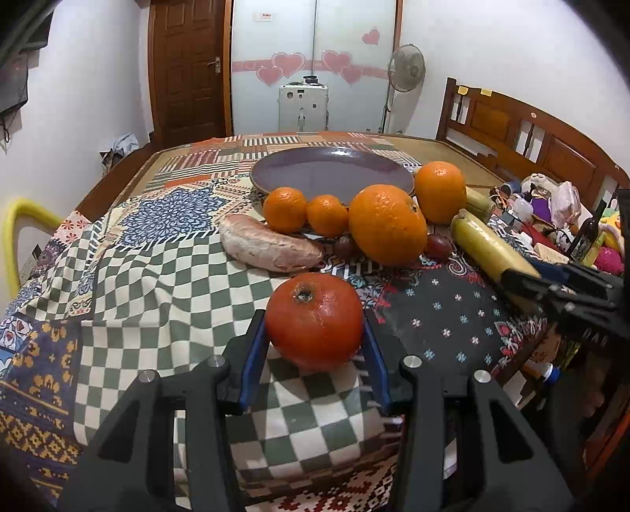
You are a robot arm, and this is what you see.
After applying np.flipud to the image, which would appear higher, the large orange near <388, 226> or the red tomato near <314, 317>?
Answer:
the red tomato
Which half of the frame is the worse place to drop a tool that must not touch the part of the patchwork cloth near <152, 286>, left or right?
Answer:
left
